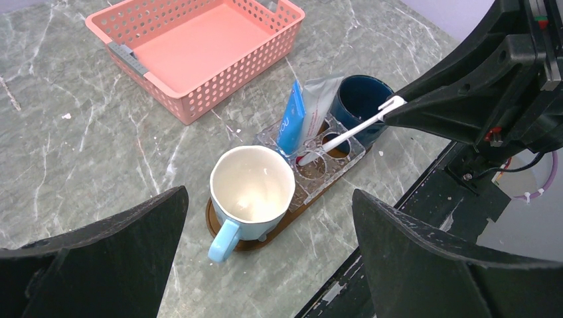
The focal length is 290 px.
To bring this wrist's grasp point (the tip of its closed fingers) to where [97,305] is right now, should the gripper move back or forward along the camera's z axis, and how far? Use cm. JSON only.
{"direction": "back", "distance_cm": 7.2}

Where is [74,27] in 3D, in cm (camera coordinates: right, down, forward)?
(-37.8, -24.4, 51.7)

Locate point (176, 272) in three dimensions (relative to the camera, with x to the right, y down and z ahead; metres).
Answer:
(-0.130, 0.140, 0.355)

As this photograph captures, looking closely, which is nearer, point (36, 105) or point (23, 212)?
point (23, 212)

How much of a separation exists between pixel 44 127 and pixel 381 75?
23.35 inches

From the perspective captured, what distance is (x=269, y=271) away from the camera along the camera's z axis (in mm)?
373

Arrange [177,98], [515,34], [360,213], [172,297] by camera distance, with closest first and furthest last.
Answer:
[360,213] → [515,34] → [172,297] → [177,98]

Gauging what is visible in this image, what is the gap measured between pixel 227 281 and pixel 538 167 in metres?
0.592

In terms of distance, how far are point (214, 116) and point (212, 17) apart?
0.815 ft

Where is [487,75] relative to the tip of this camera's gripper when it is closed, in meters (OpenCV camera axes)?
(0.146, -0.076, 0.043)

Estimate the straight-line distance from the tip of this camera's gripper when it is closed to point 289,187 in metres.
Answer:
0.139

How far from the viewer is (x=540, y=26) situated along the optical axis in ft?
0.569

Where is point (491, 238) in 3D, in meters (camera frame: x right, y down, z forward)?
(0.330, 0.122, 0.443)

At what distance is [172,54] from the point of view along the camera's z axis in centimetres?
52.0

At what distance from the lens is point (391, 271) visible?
0.096 meters

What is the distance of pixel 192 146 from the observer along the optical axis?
441mm

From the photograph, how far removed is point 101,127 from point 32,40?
0.229 meters

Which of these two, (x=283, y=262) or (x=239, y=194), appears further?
(x=283, y=262)

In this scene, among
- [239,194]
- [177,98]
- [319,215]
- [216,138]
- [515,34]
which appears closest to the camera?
[515,34]

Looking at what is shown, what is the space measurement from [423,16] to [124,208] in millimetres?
793

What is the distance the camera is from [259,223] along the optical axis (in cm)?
26.1

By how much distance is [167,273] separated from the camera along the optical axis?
126 mm

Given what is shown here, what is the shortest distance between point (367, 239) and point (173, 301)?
0.999ft

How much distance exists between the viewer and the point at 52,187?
37.9cm

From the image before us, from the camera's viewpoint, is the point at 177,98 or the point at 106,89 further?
the point at 106,89

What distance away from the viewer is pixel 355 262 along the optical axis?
39.6 centimetres

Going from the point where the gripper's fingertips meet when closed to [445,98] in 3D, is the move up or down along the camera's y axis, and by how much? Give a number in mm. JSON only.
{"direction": "up", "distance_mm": 67}
